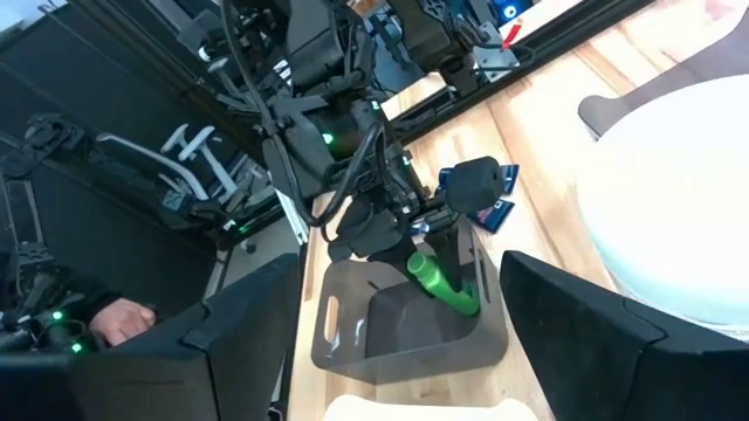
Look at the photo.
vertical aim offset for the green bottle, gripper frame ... Down by 6.5 in.
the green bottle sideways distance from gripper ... Right by 3.1 in.
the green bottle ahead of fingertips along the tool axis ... 9.1 in.
